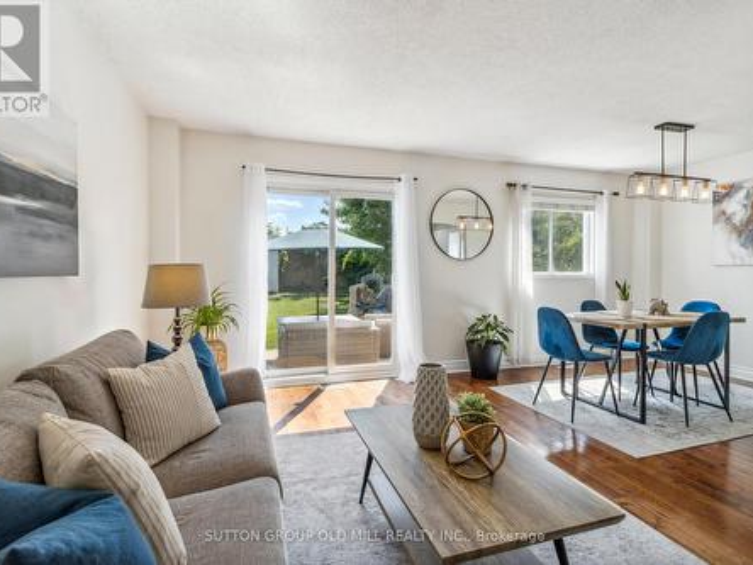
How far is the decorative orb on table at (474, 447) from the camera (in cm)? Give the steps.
Endpoints: (441, 449), (507, 449)
Real size: about 23.9 cm
Size in the image = 507 - 441 = 66 px
Focal length: about 430 px
Depth = focal length * real size / size in the image = 430 * 23.9 / 66 = 155.7 cm
